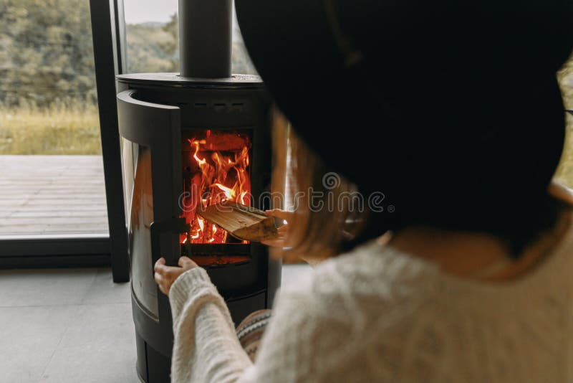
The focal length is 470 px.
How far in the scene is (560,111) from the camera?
534 millimetres

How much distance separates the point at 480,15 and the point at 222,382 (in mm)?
607

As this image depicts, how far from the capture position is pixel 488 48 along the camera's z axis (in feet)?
1.46

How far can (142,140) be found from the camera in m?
1.18

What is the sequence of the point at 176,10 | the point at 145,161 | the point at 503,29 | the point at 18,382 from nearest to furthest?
the point at 503,29, the point at 145,161, the point at 18,382, the point at 176,10

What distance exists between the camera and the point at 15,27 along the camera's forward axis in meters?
2.10

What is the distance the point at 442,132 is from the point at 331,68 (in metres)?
0.13

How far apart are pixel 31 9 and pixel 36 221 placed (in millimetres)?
1055

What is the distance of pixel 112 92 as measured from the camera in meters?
2.03

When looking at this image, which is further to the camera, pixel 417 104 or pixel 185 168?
pixel 185 168

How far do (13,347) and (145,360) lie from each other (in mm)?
634

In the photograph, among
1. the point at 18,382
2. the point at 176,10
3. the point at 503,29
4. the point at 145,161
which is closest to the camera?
the point at 503,29

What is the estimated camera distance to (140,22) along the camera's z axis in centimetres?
208

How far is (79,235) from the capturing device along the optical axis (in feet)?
7.95

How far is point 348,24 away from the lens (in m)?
0.46

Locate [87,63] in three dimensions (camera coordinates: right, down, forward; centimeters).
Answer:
(-93, -60, 219)

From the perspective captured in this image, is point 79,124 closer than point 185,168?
No

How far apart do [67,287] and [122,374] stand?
2.40 feet

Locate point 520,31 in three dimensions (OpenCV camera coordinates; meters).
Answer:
(0.23, -0.15, 0.45)

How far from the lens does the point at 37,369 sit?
1.71 m

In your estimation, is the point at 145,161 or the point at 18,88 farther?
the point at 18,88

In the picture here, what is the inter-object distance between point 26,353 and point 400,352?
1.81m

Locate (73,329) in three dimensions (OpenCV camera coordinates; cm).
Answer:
(-89, 58, 194)
